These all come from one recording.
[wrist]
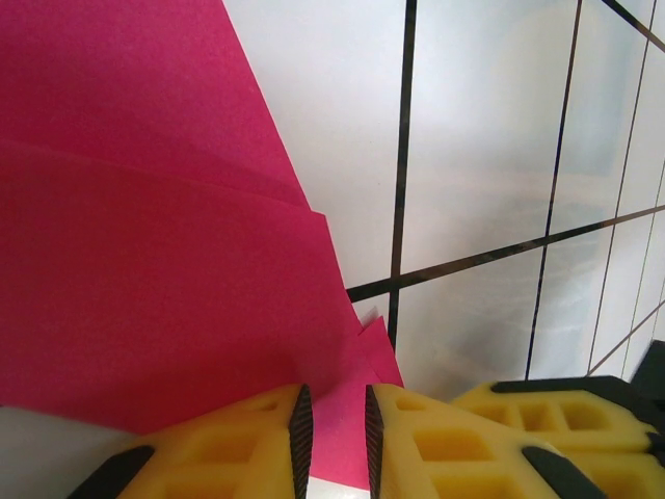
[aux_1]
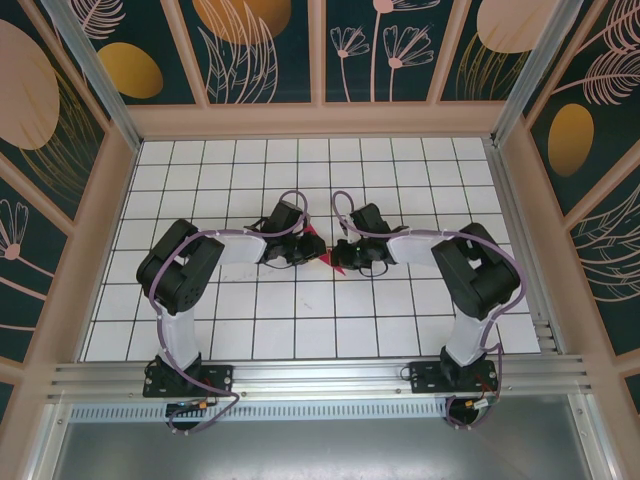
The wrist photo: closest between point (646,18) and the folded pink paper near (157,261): the folded pink paper near (157,261)
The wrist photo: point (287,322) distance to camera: 3.4 in
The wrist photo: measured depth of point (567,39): 6.1 in
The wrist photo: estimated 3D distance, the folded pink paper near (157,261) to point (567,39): 6.6 in
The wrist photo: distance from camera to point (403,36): 3.8 in
